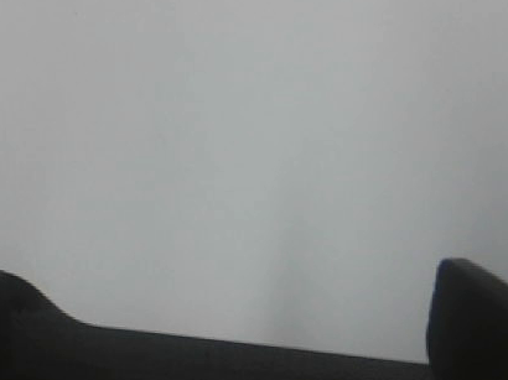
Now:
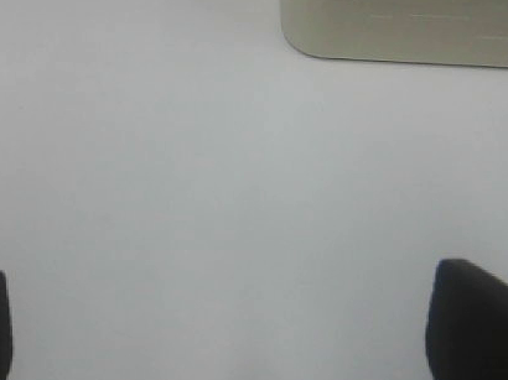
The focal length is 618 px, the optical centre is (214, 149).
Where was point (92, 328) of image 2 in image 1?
[154, 254]
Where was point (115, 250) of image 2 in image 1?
[173, 179]
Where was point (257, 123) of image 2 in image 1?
[318, 40]
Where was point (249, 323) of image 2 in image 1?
[298, 256]
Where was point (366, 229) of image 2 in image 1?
[421, 165]
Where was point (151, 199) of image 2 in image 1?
[207, 127]
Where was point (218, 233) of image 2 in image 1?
[272, 164]
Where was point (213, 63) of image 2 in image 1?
out of view
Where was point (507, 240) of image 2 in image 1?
out of view
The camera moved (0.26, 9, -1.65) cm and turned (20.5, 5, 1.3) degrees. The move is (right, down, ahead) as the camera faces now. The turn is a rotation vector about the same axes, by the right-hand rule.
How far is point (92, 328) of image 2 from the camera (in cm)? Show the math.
In image 1: (154, 254)
Lens distortion: small
Without the rotation = (154, 254) rotated by (-20.5, -5, -1.3) degrees = (91, 514)
Shift in y = 514 − 328 = 186 px
Pixels from centre = 514 − 149 = 365 px
Depth = (focal length × move down − pixels from centre × move ahead) / shift = (618 × 9 − 365 × (-1.65)) / 186 = (5562 − (-602.25)) / 186 = 6164.25 / 186 = 33.1 cm
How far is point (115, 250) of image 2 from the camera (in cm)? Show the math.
In image 1: (173, 179)
Lens distortion: small
Without the rotation = (173, 179) rotated by (-20.5, -5, -1.3) degrees = (115, 418)
Shift in y = 418 − 250 = 168 px
Pixels from centre = 418 − 149 = 269 px
Depth = (focal length × move down − pixels from centre × move ahead) / shift = (618 × 9 − 269 × (-1.65)) / 168 = (5562 − (-443.85)) / 168 = 6005.85 / 168 = 35.7 cm
